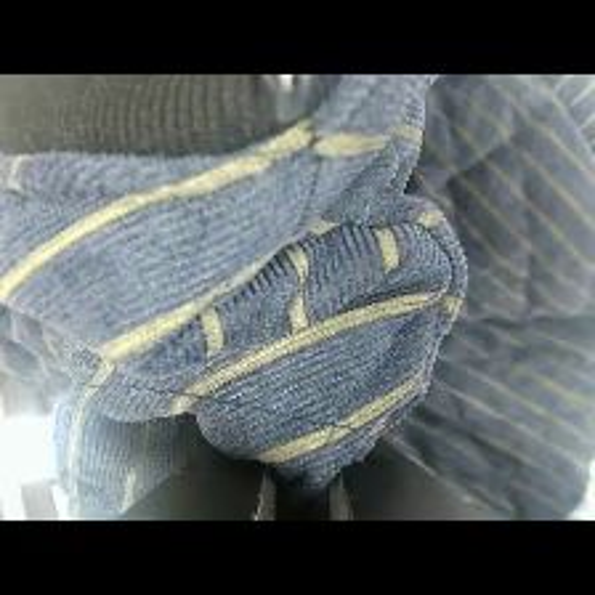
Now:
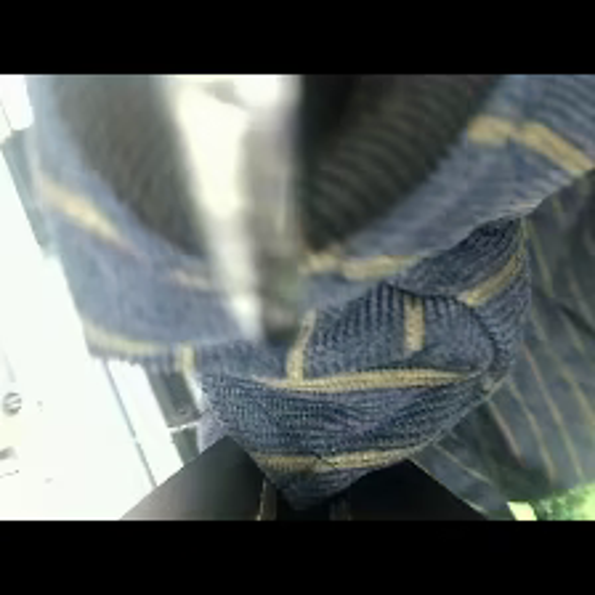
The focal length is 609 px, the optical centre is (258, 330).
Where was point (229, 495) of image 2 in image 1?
on the gripper
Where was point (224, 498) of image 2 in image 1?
on the gripper
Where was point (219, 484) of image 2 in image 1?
on the gripper
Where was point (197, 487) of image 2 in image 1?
on the gripper
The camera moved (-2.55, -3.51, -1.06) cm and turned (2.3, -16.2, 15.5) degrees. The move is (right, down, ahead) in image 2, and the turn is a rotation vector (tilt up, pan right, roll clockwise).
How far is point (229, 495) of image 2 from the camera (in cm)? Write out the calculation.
Same point in image 1: it moves with the camera, so can't triangulate
Depth by eye ≈ 11.1 cm
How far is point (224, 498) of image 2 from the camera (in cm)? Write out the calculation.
Same point in image 1: it moves with the camera, so can't triangulate
Depth by eye ≈ 10.9 cm
